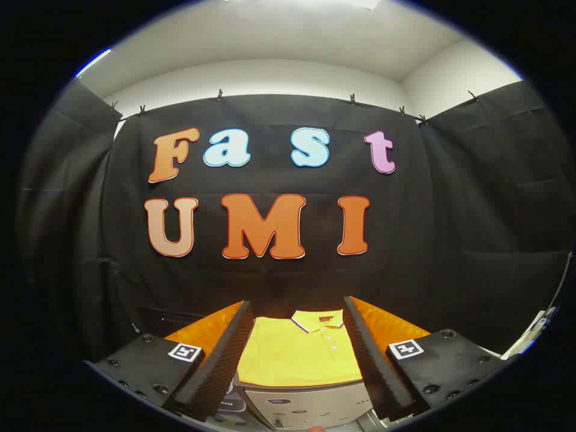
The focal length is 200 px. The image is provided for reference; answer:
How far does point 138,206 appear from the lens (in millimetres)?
817

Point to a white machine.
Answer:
[308,405]

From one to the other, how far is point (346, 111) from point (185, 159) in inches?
39.61

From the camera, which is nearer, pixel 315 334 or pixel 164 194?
pixel 315 334

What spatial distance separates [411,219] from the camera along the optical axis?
96.5 centimetres

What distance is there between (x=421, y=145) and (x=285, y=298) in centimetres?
139.2

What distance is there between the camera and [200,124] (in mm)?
930

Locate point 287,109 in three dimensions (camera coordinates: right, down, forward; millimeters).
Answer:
(-16, -723, 1005)

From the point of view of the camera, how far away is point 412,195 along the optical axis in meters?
0.98

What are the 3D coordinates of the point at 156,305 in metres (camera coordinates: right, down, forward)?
(-0.738, 0.549, 0.790)

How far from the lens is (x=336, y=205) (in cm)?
94.2

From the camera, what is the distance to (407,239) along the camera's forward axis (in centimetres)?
94.8

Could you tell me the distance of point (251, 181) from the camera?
91.1 centimetres

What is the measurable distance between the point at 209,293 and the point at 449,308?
1.36 m

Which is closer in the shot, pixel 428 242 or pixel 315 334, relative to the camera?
pixel 315 334

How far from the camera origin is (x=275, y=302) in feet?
2.85

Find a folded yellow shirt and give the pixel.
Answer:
(296, 356)

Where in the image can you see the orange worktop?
[389, 327]

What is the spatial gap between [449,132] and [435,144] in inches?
6.26

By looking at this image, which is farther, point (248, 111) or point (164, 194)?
point (248, 111)
